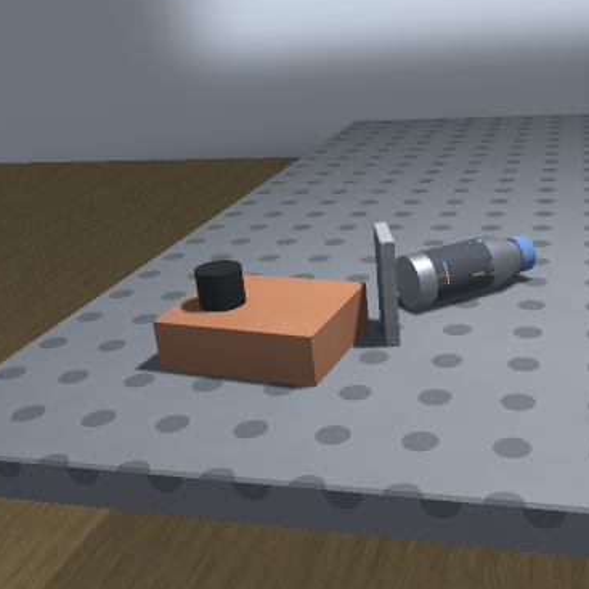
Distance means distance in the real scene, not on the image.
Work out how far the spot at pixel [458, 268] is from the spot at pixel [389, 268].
about 9.2 cm
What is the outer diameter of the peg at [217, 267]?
about 3.3 cm
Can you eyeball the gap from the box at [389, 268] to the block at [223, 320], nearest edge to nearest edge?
about 0.9 cm
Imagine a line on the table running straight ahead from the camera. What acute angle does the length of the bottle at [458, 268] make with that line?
about 70°
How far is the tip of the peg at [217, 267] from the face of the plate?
about 2.7 cm
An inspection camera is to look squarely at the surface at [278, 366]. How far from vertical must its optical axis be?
about 90°
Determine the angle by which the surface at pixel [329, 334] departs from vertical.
about 0°
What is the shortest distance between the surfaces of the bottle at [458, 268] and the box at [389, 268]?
about 2.3 cm
